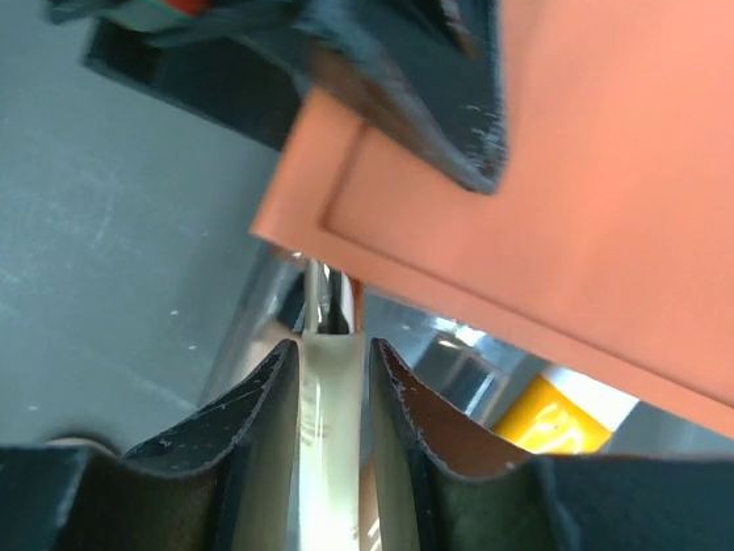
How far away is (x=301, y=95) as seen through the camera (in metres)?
0.194

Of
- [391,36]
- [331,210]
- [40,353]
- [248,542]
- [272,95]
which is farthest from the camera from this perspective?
[40,353]

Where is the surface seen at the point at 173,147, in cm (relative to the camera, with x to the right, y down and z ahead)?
(-10.4, -6.9, 27.2)

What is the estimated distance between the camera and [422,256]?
0.137 meters

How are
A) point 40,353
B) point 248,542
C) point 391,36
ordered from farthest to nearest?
point 40,353, point 391,36, point 248,542

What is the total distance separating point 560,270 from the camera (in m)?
0.142

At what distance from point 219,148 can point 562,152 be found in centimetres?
18.9

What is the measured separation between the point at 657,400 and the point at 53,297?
0.280 metres

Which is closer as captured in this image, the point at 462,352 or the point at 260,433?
the point at 260,433

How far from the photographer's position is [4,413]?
26.8cm

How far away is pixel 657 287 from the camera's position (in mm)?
145

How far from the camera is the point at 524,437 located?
0.194 meters

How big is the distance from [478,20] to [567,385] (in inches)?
5.30

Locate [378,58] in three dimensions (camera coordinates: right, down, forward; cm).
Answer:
(0.2, -3.5, 8.2)

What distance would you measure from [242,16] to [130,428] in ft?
0.843

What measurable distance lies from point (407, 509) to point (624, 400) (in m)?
0.154

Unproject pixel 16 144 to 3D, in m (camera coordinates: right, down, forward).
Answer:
(-0.186, -0.069, 0.264)

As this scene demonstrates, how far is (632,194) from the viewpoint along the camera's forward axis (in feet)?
0.483

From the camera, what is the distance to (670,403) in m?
0.144

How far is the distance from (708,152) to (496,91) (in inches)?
2.90

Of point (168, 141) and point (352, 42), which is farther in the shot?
point (168, 141)

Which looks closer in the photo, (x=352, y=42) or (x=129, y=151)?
(x=352, y=42)

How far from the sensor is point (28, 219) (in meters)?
0.266
